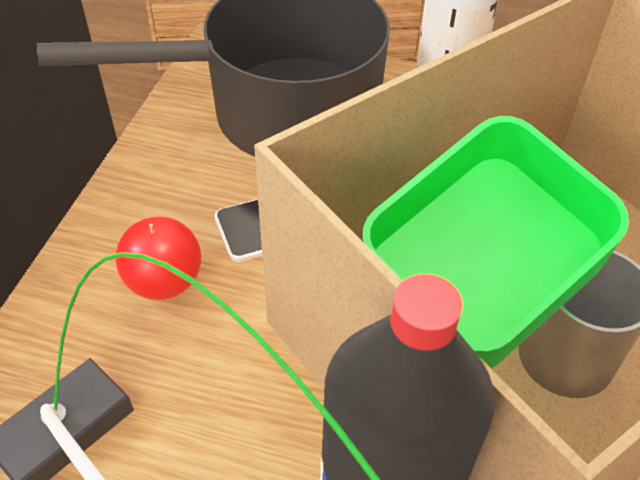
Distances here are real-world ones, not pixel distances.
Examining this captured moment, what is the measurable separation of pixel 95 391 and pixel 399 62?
0.565 meters

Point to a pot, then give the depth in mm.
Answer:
(266, 52), 926 mm

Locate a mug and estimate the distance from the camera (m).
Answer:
[581,346], 0.581 m

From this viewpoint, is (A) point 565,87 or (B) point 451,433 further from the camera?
(A) point 565,87

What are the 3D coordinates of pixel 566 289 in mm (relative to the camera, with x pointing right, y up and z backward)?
(172, -35, -518)

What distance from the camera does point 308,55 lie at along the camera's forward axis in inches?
36.97

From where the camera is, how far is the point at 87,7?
2.583 m

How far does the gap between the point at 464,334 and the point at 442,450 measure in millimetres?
224

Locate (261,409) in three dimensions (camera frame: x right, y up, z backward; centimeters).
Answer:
(-5.0, -14.4, -63.0)

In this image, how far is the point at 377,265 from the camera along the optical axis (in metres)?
0.452

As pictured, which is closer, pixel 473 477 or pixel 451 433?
pixel 451 433

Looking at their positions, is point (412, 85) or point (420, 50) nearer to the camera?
point (412, 85)

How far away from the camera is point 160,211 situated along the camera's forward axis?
775mm

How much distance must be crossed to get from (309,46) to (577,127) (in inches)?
13.41

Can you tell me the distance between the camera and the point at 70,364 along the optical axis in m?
0.655

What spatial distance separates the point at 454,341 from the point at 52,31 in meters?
0.843

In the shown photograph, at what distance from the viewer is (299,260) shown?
1.804 feet

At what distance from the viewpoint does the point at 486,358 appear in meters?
0.523

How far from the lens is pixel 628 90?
72.3 centimetres
